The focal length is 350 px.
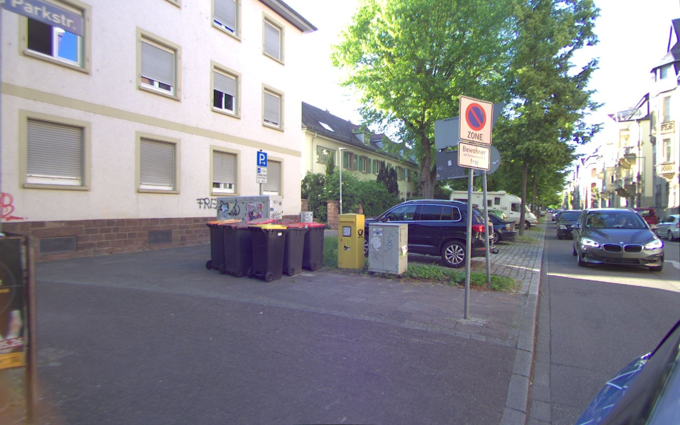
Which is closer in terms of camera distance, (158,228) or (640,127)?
(158,228)

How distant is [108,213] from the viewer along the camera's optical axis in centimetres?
995

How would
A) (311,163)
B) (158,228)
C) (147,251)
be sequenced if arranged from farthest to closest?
(311,163)
(158,228)
(147,251)

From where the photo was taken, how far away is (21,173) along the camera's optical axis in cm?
830

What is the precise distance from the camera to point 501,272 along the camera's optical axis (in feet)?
26.9

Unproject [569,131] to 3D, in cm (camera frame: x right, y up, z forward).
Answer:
(1094, 345, 1641)

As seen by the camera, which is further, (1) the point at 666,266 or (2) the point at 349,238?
(1) the point at 666,266

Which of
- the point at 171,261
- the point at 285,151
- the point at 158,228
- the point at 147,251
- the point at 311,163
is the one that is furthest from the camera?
the point at 311,163

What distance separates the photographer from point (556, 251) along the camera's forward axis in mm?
13123

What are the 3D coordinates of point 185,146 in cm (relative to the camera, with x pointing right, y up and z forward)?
(-513, 205, 1199)

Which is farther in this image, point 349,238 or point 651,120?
point 651,120

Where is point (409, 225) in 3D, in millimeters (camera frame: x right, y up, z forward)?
(1628, -369, 7718)

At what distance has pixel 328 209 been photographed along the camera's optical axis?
20.6 meters

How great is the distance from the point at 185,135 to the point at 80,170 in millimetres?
3353

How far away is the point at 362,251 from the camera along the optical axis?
26.5 ft

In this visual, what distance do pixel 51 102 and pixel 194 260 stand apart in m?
5.19

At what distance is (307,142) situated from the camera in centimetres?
2484

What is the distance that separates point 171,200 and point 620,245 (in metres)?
13.0

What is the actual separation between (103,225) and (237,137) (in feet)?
19.3

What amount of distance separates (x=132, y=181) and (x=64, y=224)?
2.11 metres

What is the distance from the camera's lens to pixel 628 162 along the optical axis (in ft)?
147

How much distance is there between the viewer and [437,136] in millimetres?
7641

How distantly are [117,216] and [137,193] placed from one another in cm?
87
